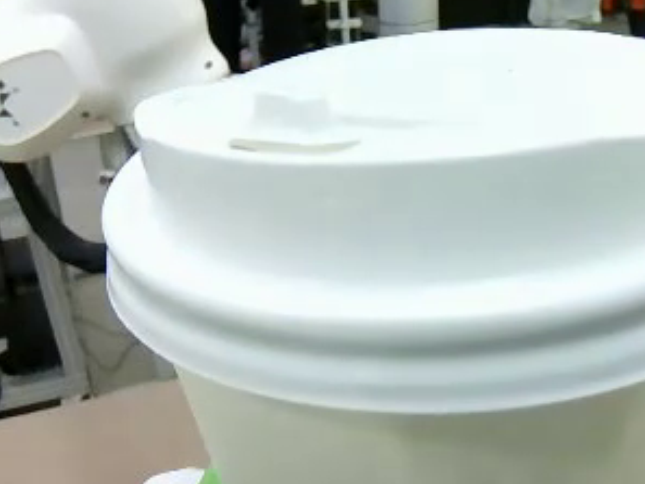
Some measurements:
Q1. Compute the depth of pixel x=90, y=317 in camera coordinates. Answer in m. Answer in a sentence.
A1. In camera coordinates, pixel x=90, y=317 has a depth of 2.76m.

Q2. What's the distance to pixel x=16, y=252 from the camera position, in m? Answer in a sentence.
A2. Along the camera's viewing axis, pixel x=16, y=252 is 2.86m out.

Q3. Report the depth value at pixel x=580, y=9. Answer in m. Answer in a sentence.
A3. The photo places pixel x=580, y=9 at a depth of 3.43m.

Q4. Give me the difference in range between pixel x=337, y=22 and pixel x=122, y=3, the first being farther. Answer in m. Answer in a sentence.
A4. Pixel x=337, y=22 sits deeper in the scene than pixel x=122, y=3, by 4.52m.

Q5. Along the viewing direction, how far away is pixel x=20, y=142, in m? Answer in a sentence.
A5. The camera's distance to pixel x=20, y=142 comes out to 0.45m.

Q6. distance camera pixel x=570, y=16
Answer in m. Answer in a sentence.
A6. Pixel x=570, y=16 lies at roughly 3.45m from the camera.

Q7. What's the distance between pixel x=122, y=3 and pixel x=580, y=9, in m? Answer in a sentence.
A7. Pixel x=122, y=3 and pixel x=580, y=9 are 3.38m apart.

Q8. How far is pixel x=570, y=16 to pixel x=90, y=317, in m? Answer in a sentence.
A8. The 3D distance between pixel x=570, y=16 and pixel x=90, y=317 comes to 2.47m.

